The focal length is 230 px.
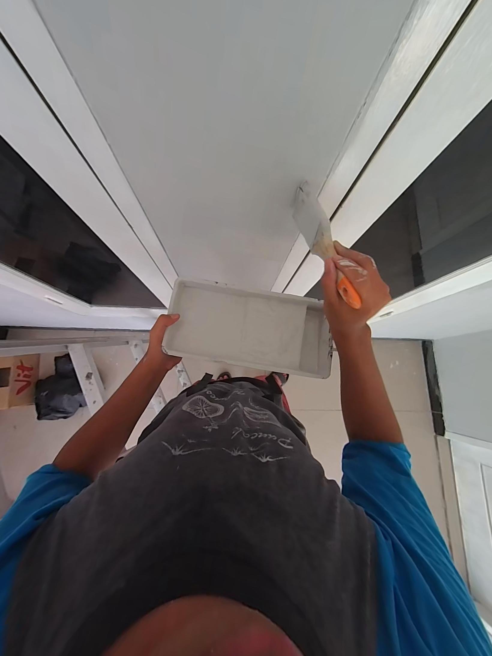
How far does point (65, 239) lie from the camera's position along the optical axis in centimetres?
150.8

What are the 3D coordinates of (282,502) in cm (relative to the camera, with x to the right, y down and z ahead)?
(3.5, 16.6, 21.5)

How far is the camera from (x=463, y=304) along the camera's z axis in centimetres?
143.2

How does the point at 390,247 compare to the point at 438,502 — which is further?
the point at 390,247

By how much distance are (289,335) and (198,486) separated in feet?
1.005

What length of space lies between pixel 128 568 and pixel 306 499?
158 millimetres

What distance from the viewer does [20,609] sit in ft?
0.499

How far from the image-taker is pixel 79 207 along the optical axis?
43.8 cm

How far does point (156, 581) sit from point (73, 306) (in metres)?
1.162

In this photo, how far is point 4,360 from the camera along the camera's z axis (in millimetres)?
1390

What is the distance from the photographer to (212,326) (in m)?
0.471

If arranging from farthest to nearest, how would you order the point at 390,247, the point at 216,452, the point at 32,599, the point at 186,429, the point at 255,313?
the point at 390,247 > the point at 255,313 > the point at 186,429 > the point at 216,452 > the point at 32,599

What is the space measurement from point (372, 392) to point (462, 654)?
0.255 metres

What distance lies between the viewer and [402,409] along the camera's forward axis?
5.780 feet

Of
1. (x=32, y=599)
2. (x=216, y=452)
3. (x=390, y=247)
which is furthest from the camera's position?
(x=390, y=247)

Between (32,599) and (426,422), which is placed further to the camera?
(426,422)

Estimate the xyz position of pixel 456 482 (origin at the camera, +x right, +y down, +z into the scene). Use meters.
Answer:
(1.441, 1.061, 1.549)

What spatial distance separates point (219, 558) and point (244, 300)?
1.251ft

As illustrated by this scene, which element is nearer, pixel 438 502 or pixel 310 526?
pixel 310 526

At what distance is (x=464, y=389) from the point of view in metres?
1.496

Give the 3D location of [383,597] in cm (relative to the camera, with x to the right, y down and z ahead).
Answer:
(10.4, 20.3, 17.1)

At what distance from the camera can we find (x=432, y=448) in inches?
64.12

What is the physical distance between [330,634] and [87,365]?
0.849m
